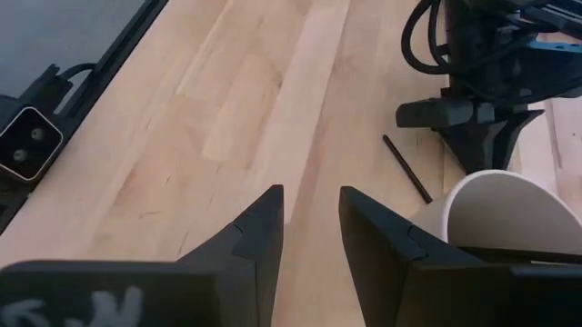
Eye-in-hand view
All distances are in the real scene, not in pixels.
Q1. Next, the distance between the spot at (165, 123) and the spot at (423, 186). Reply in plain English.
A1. 24.7 centimeters

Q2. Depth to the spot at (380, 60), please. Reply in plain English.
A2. 34.5 centimeters, roughly.

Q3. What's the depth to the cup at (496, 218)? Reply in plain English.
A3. Around 17.2 centimeters.

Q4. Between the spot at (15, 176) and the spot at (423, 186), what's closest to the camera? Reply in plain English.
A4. It looks like the spot at (15, 176) is nearer.

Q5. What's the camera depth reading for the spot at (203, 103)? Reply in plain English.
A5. Maybe 27.6 centimeters.

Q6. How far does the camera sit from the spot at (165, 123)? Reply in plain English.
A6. Its depth is about 26.0 centimeters.

